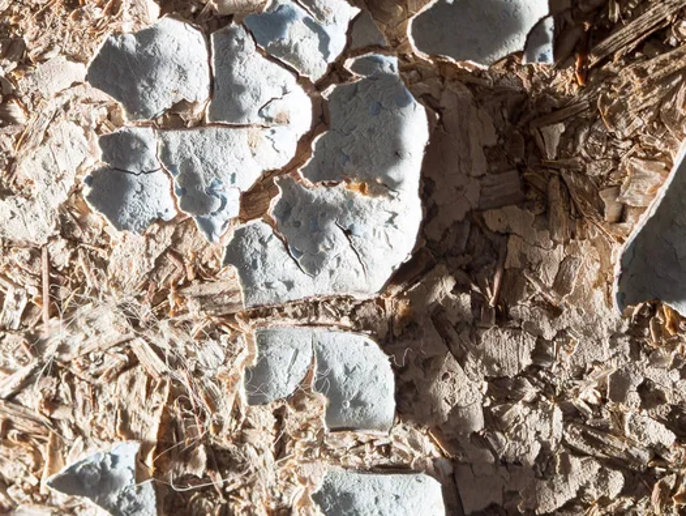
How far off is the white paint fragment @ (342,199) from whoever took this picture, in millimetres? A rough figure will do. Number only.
136
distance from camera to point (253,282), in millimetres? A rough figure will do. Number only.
138
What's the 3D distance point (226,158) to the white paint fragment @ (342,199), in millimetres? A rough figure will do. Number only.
15
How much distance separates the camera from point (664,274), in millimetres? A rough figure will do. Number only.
131
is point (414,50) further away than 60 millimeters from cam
yep
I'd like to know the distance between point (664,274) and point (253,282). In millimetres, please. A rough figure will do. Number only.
48
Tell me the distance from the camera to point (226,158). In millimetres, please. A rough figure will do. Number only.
139
